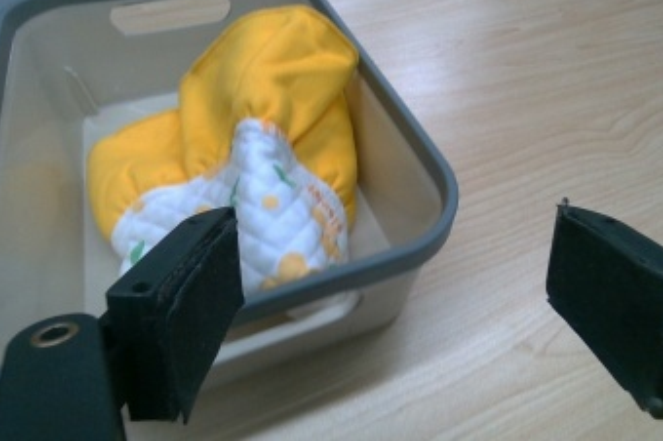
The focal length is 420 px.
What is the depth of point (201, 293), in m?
0.08
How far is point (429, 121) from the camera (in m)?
0.34
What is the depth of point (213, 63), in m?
0.25
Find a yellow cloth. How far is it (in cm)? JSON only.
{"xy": [272, 73], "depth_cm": 20.4}
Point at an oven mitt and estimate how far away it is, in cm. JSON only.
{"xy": [248, 151], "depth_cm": 19.1}
